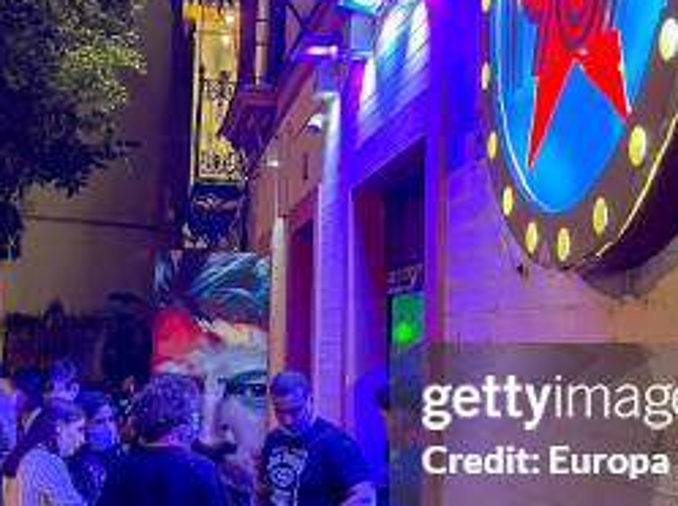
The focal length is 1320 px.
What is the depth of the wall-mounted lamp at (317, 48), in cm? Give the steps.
Edge pixels: (292, 51), (343, 51)
True size ≈ 35.0 cm
Apparent size = 343 − 292 = 51 px
Distance from the camera = focal length × true size / apparent size = 1320 × 35.0 / 51 = 905.9 cm
